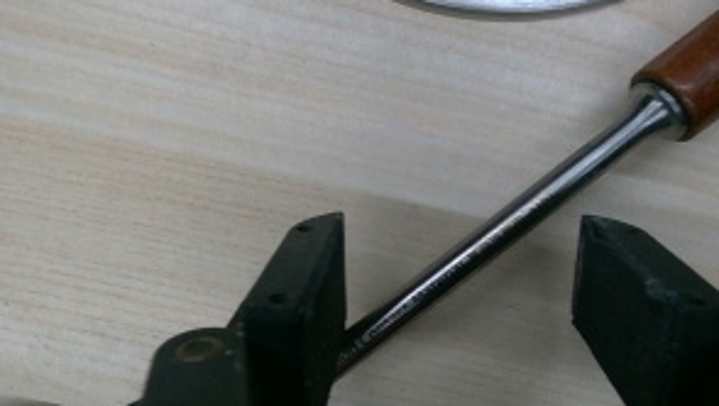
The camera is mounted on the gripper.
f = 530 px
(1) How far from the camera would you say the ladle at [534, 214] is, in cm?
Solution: 9.6
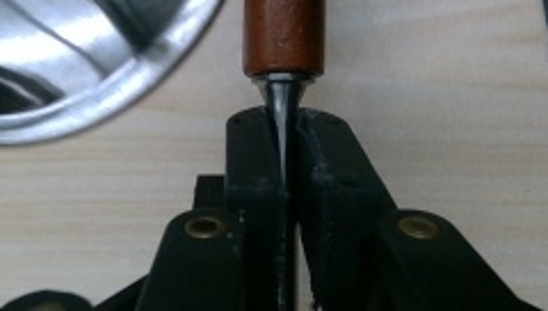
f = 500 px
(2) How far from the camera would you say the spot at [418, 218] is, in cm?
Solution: 7.8
